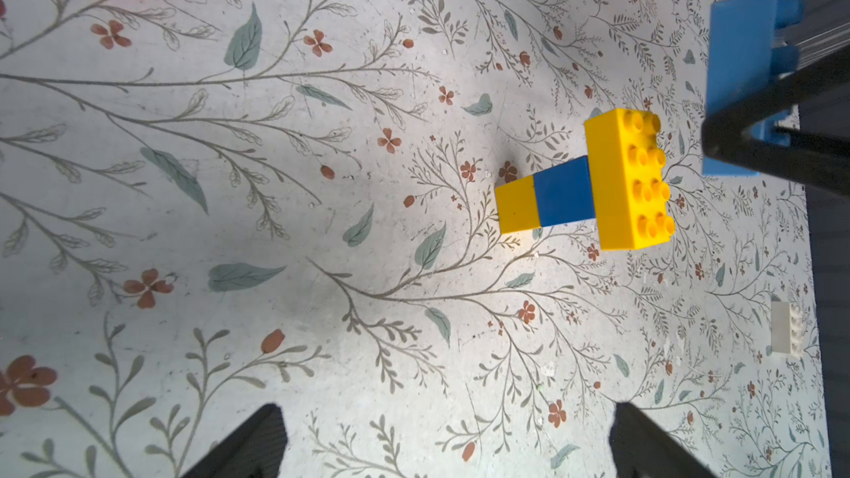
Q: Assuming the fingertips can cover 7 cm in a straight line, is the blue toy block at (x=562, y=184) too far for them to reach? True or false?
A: True.
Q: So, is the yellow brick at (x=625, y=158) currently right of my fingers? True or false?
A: True.
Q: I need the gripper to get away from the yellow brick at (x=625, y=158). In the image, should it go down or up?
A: Down.
